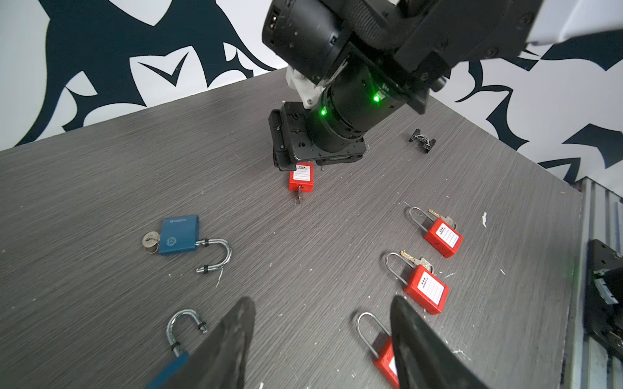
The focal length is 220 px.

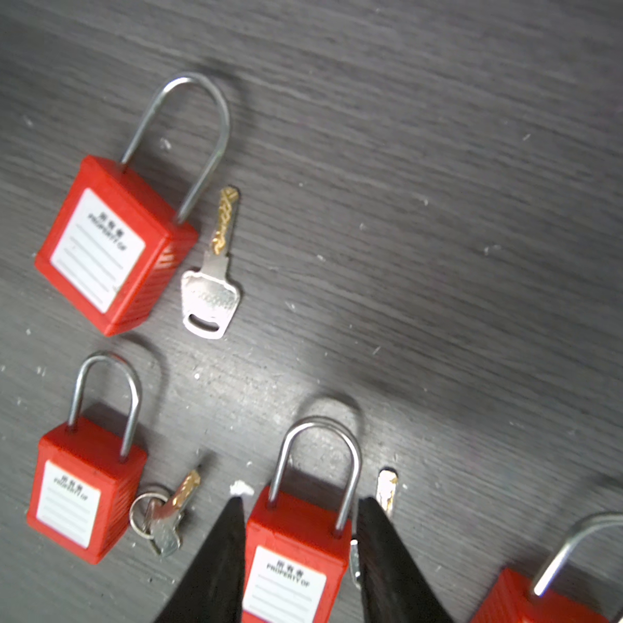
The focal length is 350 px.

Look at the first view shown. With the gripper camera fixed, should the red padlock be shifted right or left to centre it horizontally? left
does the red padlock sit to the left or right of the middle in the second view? left
